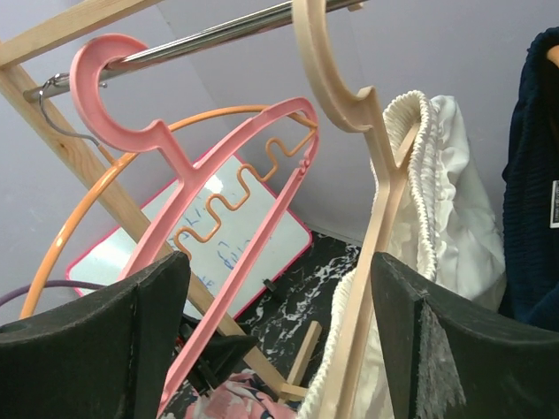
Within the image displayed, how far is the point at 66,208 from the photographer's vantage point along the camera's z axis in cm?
73.7

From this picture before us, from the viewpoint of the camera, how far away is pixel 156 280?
0.375 feet

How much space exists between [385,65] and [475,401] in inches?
20.50

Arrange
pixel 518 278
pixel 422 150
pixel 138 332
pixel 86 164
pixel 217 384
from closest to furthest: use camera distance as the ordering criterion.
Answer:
pixel 138 332 < pixel 422 150 < pixel 518 278 < pixel 86 164 < pixel 217 384

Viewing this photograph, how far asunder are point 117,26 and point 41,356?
2.586ft

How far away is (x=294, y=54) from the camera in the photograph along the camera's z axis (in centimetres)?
62.1

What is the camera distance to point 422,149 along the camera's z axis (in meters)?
0.236

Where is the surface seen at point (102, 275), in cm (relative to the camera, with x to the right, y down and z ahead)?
(-34.4, 12.9, 75.9)

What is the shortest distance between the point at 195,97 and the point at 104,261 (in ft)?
1.269

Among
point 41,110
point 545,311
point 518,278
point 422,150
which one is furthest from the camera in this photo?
point 41,110

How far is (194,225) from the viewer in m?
0.801

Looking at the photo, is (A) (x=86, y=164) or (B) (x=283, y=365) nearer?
(A) (x=86, y=164)

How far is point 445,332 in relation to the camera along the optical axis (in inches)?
2.93

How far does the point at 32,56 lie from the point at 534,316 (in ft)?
1.203

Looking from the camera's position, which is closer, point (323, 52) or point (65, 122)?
point (323, 52)

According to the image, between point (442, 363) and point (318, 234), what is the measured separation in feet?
2.733

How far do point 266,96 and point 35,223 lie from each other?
48.2 centimetres

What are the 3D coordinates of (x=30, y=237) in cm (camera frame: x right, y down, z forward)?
(-45.0, 5.1, 71.1)

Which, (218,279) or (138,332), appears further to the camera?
(218,279)

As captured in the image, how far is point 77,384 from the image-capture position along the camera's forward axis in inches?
2.87

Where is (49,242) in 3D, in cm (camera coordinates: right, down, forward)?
(-42.8, 6.2, 73.3)

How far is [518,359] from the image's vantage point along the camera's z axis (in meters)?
0.050

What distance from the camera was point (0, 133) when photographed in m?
0.650
